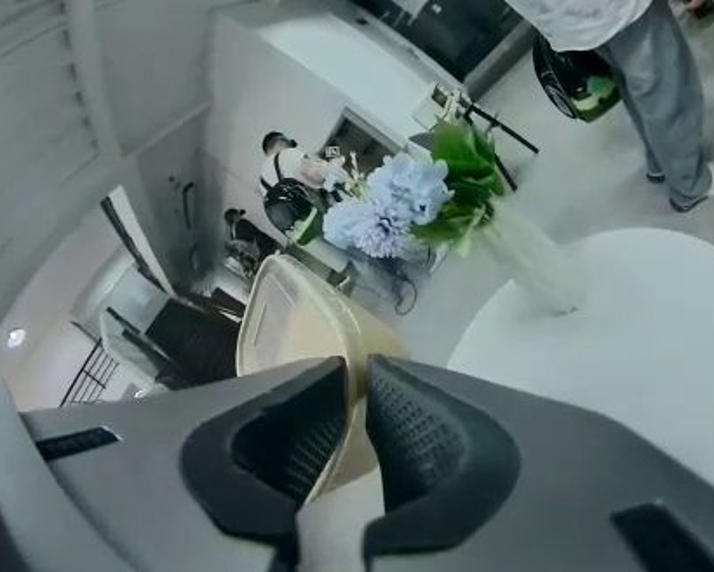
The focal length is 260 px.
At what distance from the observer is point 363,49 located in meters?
2.339

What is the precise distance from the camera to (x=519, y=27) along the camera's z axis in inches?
96.13

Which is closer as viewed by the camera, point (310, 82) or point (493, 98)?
point (310, 82)

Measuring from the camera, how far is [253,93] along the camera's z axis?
2.132 meters

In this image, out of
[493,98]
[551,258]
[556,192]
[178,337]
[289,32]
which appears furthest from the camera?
[178,337]

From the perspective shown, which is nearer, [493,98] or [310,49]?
[310,49]

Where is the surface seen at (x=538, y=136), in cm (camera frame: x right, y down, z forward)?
(151.4, -114.3, 167.5)

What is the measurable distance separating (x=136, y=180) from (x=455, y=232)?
3199 mm

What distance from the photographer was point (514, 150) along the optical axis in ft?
6.251

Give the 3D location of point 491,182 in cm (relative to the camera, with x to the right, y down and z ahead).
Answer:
(14.2, -10.2, 24.2)

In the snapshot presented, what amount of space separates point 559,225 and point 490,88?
11.515 feet

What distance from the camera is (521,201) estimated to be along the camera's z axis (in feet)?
5.263

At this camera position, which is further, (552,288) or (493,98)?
(493,98)

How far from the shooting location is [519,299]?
455 millimetres

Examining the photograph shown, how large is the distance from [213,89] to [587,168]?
11.618ft

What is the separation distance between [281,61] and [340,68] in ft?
1.919

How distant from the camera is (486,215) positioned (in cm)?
27.2

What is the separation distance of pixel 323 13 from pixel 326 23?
362 millimetres

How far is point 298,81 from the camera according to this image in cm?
190.5

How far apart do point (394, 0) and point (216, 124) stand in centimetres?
353.5

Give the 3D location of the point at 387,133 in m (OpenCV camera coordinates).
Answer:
(0.285, -1.370, 2.121)

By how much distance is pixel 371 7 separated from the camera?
9.426ft

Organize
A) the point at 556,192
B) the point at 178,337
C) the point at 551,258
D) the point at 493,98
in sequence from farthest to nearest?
the point at 178,337 → the point at 493,98 → the point at 556,192 → the point at 551,258
